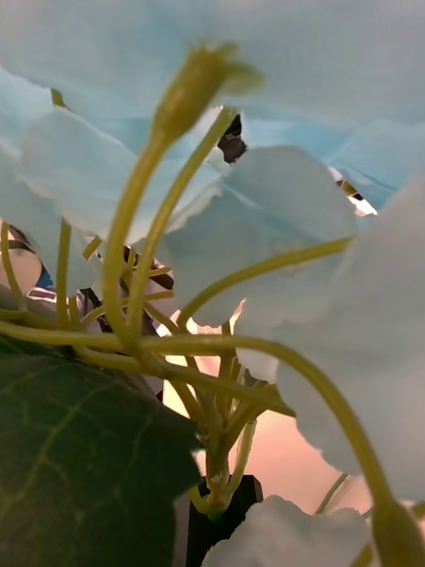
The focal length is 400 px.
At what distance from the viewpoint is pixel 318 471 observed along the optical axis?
0.47 m

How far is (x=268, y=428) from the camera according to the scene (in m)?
0.57

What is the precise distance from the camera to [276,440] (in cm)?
54.2

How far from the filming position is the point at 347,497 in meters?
0.43

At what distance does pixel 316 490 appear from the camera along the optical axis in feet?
1.49
